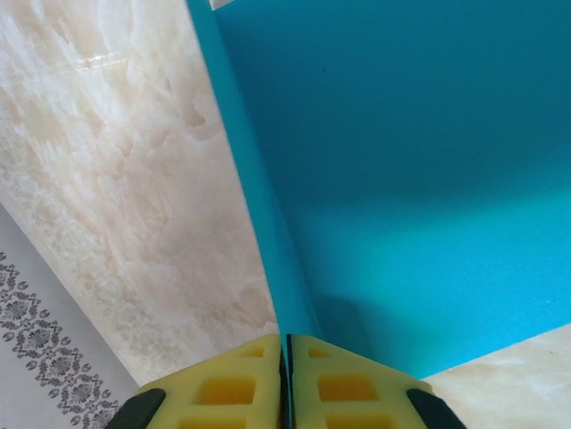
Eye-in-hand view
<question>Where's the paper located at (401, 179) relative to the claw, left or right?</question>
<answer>right</answer>
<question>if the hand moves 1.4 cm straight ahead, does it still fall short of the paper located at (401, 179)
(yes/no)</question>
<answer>yes</answer>
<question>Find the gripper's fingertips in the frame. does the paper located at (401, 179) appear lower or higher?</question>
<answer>higher</answer>
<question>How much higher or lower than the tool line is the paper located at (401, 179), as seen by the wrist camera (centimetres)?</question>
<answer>3.7 cm up</answer>
